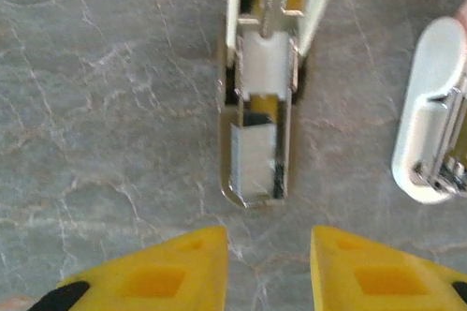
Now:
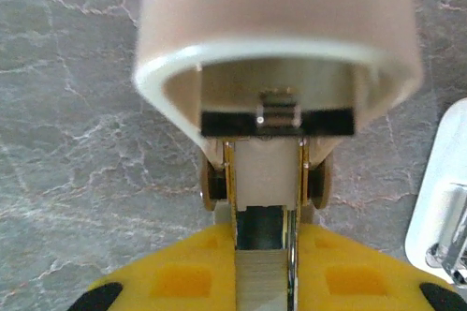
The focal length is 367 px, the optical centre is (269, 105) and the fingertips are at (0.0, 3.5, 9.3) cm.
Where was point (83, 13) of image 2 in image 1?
out of view
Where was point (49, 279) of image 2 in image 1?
[70, 195]
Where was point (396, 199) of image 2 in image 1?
[380, 123]
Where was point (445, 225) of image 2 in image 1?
[426, 143]
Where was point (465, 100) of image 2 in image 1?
[435, 21]
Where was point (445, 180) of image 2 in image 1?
[422, 97]
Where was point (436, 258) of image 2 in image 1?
[419, 175]
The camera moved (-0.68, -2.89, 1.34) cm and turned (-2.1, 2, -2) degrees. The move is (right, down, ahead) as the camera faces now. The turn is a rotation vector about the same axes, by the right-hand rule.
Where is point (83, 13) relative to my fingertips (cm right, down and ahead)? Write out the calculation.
In image 1: out of view, so can't triangulate
Estimated depth ≈ 9.5 cm
Right of the camera = (x − centre x) × depth ÷ focal length = (83 − 269) × 9.5 ÷ 367 = -4.8 cm
Down from the camera = (y − centre y) × depth ÷ focal length = (13 − 105) × 9.5 ÷ 367 = -2.4 cm
Offset = (right, down, depth) − fingertips = (-4.8, -2.4, 9.5) − (0.0, 3.5, 9.3) = (-4.8, -5.9, 0.2) cm
If I closed now, would that point be between the fingertips? no
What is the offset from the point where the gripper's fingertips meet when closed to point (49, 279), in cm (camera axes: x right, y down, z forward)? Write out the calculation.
In image 1: (70, 195)
Lens distortion: small
Corrected for the turn = (70, 195) rotated by (2.1, -2, 2) degrees = (52, 175)
Parallax in y = 175 − 279 = -104 px
Pixels from centre = 175 − 105 = 70 px
Depth = (focal length × move down − pixels from centre × move ahead) ÷ parallax = (367 × (-2.89) − 70 × 1.34) ÷ (-104) = (-1060.63 − 93.8) ÷ (-104) = -1154.43 ÷ (-104) = 11.1 cm
Right of the camera ≈ -6.8 cm
Down from the camera ≈ 5.3 cm
Offset = (right, down, depth) − fingertips = (-6.8, 5.3, 11.1) − (0.0, 3.5, 9.3) = (-6.8, 1.8, 1.8) cm
If I closed now, would that point be between the fingertips? no
